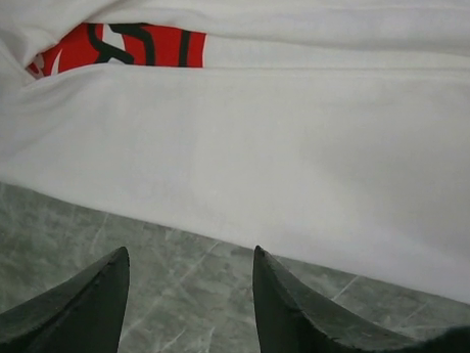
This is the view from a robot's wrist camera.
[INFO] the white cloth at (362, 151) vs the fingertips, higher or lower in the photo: Higher.
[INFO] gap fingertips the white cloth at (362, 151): 123 mm.
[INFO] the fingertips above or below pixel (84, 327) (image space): Above.
